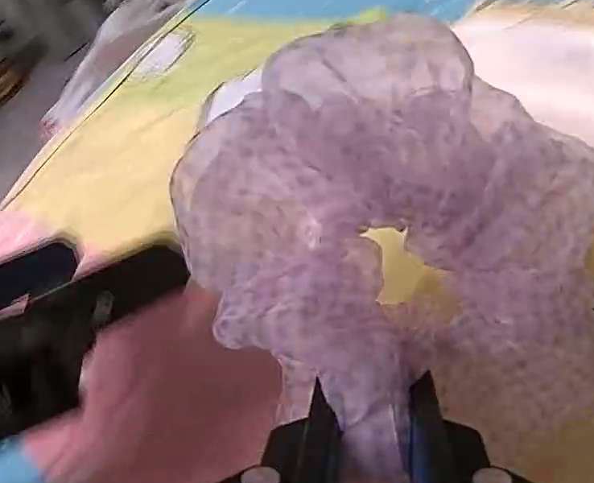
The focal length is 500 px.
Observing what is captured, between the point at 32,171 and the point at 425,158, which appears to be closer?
the point at 425,158

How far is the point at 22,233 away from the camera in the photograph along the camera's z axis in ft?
1.116

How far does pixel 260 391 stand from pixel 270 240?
4.31 inches

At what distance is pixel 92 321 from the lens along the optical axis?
121 mm

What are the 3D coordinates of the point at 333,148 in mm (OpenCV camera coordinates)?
(7, -19, 101)

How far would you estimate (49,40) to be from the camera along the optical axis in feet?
6.198

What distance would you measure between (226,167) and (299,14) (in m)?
0.326

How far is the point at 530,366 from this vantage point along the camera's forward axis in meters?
0.102

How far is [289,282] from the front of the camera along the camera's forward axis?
0.106 meters

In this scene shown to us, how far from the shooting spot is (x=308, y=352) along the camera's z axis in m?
0.104

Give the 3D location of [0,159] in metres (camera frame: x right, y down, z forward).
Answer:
(-1.134, -0.312, 1.616)

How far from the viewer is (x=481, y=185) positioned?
0.318ft

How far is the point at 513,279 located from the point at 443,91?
0.141 feet

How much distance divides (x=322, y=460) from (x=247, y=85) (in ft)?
0.976

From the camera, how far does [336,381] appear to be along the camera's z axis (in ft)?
0.334

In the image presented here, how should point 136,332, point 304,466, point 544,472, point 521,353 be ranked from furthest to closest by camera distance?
point 136,332, point 544,472, point 521,353, point 304,466

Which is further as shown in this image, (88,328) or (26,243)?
(26,243)

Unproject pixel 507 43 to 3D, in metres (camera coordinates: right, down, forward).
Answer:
(0.091, -0.090, 0.194)

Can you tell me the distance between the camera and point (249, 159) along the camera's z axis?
11.1 cm

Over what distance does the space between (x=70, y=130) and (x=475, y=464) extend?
43.3 centimetres

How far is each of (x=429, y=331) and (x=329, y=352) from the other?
23mm

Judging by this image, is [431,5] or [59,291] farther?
[431,5]

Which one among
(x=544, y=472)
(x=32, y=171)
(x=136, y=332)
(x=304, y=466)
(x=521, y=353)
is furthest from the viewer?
(x=32, y=171)
